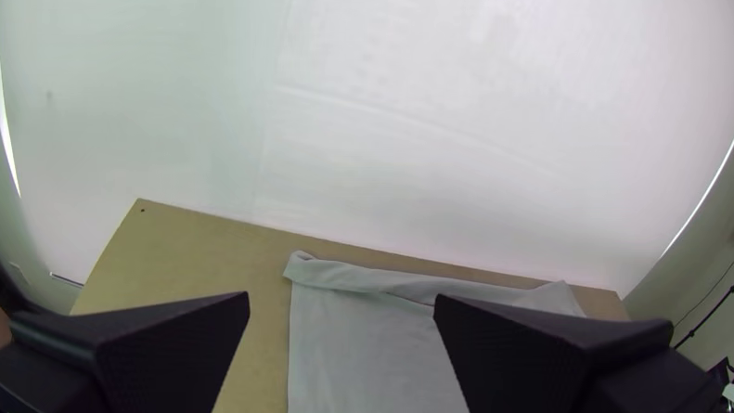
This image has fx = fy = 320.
Question: Does the spot at pixel (439,366) fall at a range of less than 80 centimetres from the camera? Yes or no?
Answer: Yes.

Question: Is the spot at pixel (288,355) nearer the camera than the spot at pixel (609,180), or is it the reverse?
Answer: The spot at pixel (288,355).

Question: Say the depth of the spot at pixel (503,319).
Answer: 6.9 centimetres.

Question: Could you tell me how far apart the spot at pixel (439,366) and the spot at pixel (503,319) really are?
Answer: 38.0 centimetres.

